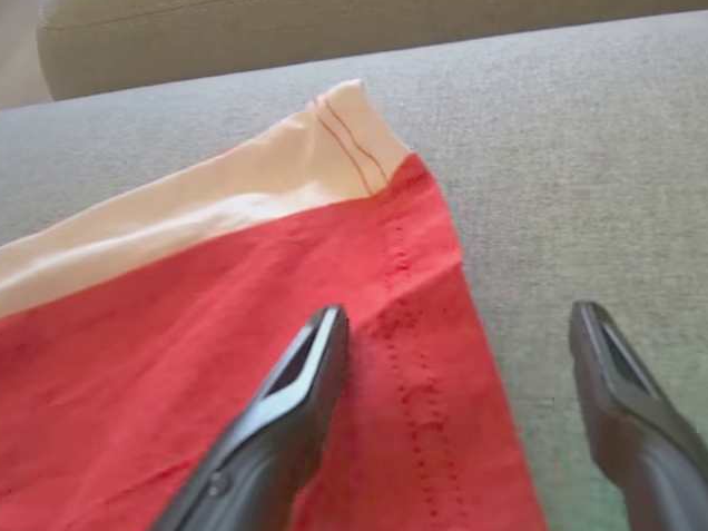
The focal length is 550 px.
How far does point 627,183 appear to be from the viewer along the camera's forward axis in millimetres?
159

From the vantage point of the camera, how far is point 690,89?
163 mm

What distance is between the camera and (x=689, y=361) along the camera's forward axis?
0.125 meters

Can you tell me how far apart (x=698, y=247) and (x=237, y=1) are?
35.9cm

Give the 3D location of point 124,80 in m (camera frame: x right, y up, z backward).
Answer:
(-0.174, 0.142, -0.446)

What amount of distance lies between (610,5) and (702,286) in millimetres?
254

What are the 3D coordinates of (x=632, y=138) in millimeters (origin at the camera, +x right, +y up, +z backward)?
(89, 40, -165)

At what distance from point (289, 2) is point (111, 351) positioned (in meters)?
0.297

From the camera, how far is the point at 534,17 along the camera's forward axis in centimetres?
33.1

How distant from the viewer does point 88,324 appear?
0.171 metres

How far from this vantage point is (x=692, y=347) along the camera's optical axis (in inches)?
4.98

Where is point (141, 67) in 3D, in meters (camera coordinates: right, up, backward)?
(-0.158, 0.149, -0.436)

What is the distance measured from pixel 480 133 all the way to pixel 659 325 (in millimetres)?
87

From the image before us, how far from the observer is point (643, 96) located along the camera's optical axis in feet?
0.557

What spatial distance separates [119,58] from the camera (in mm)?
442

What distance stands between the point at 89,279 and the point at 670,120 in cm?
18.1

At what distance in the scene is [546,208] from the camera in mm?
164
